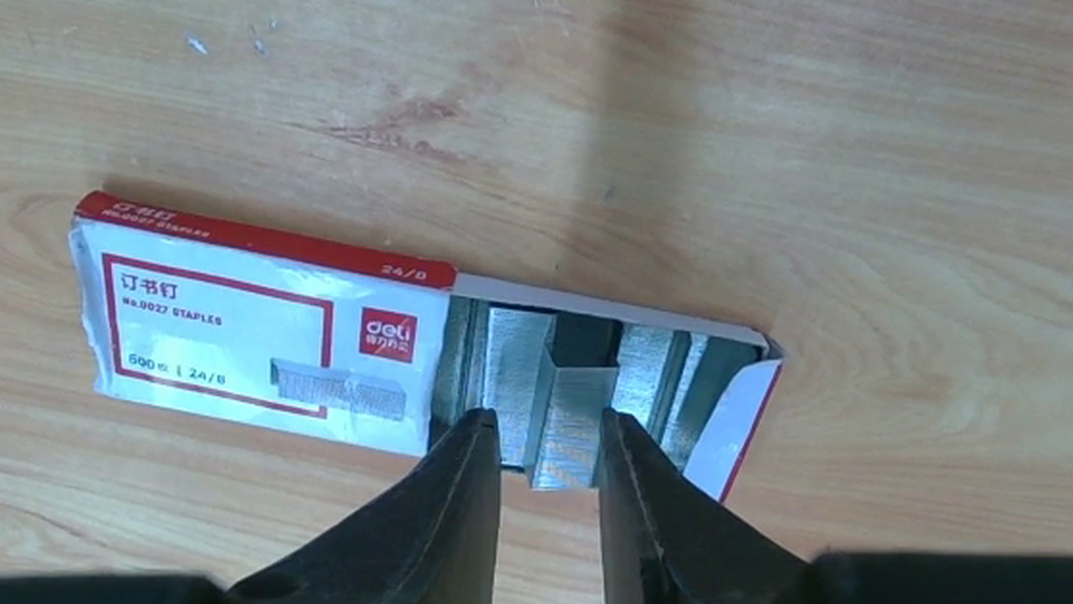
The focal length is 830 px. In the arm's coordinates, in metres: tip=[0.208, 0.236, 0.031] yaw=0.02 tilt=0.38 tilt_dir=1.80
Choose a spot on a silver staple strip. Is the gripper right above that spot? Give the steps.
Silver staple strip: pixel (575, 397)
Where the gripper would land: (521, 401)
Error right in the picture ≈ 0.010 m
Error up in the picture ≈ 0.002 m
Picture right, in the arm's axes = (cos(yaw), sin(yaw)) = (cos(0.02), sin(0.02)) = (1.000, 0.020)
Picture up, in the arm's axes = (-sin(yaw), cos(yaw)) = (-0.020, 1.000)
Move = error right * picture right + error up * picture up = 0.010 * (1.000, 0.020) + 0.002 * (-0.020, 1.000) = (0.010, 0.002) m
Goal = tip + move = (0.208, 0.236) + (0.010, 0.002) = (0.218, 0.238) m
Length of the move = sqrt(0.010^2 + 0.002^2) = 0.010 m
Lined up (within 0.02 m)? 0.010 < 0.02, so yes
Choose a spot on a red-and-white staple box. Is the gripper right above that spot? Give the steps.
Red-and-white staple box: pixel (256, 327)
Where the gripper would land: (521, 401)
Error right in the picture ≈ -0.048 m
Error up in the picture ≈ 0.016 m
Picture right, in the arm's axes = (cos(yaw), sin(yaw)) = (cos(0.02), sin(0.02)) = (1.000, 0.020)
Picture up, in the arm's axes = (-sin(yaw), cos(yaw)) = (-0.020, 1.000)
Move = error right * picture right + error up * picture up = -0.048 * (1.000, 0.020) + 0.016 * (-0.020, 1.000) = (-0.048, 0.015) m
Goal = tip + move = (0.208, 0.236) + (-0.048, 0.015) = (0.160, 0.251) m
Length of the move = sqrt((-0.048)^2 + 0.015^2) = 0.050 m
Lined up (within 0.02 m)? 0.050 >= 0.02, so no
